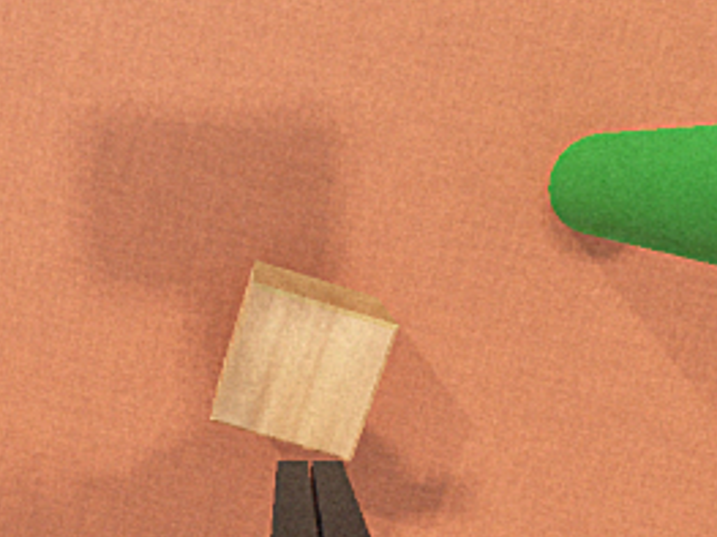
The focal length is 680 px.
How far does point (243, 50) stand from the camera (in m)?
0.172

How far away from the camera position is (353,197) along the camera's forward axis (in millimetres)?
182

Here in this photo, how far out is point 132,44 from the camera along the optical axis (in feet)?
0.550

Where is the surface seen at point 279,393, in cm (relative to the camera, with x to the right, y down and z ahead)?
(-1.8, 2.8, 15.2)

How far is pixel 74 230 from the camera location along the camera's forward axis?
0.173 metres

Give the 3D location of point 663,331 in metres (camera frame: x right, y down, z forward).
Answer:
(0.080, 0.017, 0.199)

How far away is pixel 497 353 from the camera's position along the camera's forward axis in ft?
0.636

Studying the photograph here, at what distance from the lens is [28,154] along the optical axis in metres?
0.168

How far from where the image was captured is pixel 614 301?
19.6 cm

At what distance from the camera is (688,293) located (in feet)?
0.649

